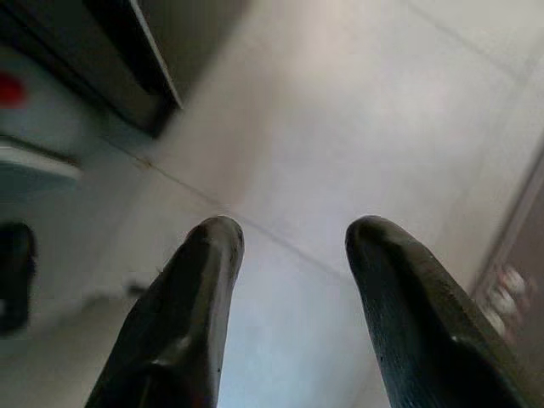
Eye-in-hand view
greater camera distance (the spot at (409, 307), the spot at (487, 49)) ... The spot at (487, 49)
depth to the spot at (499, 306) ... 71.3 centimeters
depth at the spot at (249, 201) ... 65.8 centimeters
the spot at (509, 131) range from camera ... 72.6 centimeters
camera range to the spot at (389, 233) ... 8.4 centimeters
